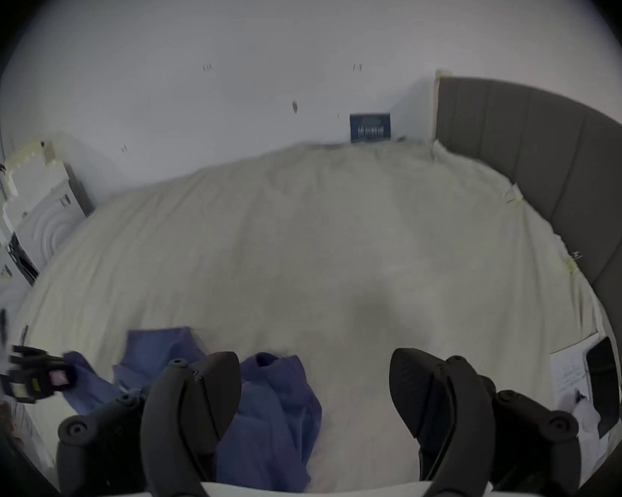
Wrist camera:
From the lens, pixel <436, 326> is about 19 centimeters away.
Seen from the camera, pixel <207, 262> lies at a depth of 34 centimeters.
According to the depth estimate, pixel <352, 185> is 45 centimeters from the camera.
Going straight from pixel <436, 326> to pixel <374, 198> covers 27 centimeters.
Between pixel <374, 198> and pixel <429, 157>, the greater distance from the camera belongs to pixel <429, 157>.
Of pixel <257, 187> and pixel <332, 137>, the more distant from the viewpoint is pixel <332, 137>.
